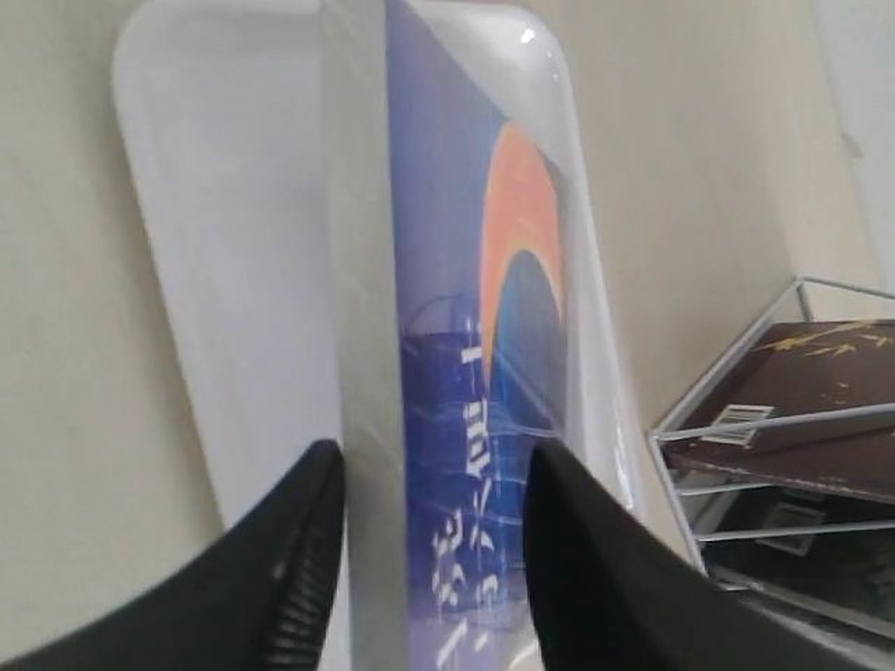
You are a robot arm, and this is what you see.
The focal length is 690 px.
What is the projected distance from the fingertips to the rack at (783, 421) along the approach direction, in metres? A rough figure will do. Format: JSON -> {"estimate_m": 0.19}
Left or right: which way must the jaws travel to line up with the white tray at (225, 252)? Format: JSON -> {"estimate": "left"}
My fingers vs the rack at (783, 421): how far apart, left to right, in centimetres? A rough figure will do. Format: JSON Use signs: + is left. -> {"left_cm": -17}
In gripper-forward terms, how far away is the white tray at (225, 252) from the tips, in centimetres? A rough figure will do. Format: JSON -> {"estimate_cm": 12}
